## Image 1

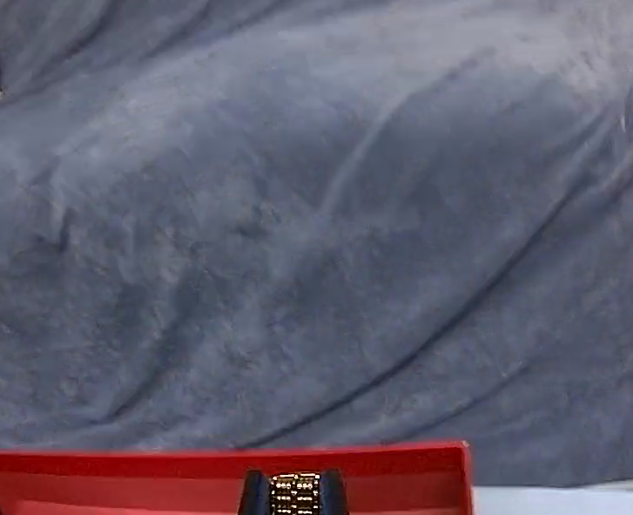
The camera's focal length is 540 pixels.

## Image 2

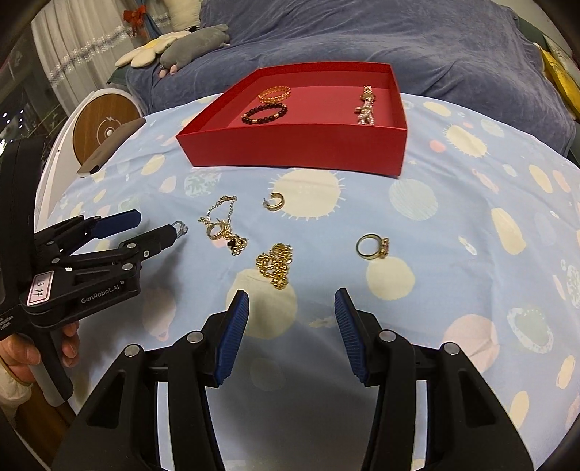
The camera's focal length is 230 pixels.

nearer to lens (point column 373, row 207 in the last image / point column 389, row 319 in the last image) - Point column 389, row 319 in the last image.
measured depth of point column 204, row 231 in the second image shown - 8 inches.
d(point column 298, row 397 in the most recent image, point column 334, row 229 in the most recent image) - 5 inches.
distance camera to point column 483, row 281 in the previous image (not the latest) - 23 inches.
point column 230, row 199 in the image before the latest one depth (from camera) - 24 inches.
